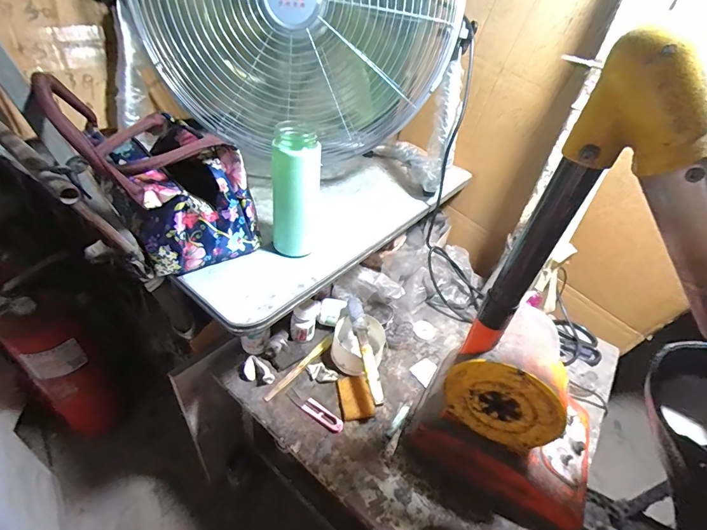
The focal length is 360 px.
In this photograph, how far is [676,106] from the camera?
0.736ft

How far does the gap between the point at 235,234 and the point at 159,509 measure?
676 mm

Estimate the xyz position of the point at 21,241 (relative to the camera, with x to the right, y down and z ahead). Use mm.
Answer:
(-880, -62, 968)

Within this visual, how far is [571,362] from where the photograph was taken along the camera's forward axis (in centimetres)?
67.1

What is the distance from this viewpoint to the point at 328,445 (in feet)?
1.746

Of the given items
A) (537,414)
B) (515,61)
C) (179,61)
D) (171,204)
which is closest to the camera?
(537,414)

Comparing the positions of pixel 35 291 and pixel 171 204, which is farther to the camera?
pixel 35 291

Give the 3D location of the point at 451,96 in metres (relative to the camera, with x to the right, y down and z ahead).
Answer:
(0.166, -0.285, 0.618)

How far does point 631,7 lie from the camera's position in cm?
50.4

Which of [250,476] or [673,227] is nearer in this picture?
[673,227]

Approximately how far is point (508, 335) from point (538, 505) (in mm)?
219

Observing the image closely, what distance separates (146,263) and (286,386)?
282mm

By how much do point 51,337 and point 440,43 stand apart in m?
0.878

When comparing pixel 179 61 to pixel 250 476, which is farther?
pixel 250 476

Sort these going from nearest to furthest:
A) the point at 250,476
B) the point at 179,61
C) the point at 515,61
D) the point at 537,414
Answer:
the point at 537,414
the point at 179,61
the point at 515,61
the point at 250,476

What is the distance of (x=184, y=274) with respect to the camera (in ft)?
1.628

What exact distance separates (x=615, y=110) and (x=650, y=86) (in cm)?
2.4

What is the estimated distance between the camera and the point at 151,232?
466 mm

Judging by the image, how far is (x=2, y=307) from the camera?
649mm

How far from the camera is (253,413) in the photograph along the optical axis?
556 mm

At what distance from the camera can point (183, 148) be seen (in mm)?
416

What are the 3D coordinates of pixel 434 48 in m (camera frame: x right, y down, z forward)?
(0.127, -0.340, 0.572)

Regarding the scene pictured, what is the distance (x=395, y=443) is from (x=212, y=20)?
0.674m
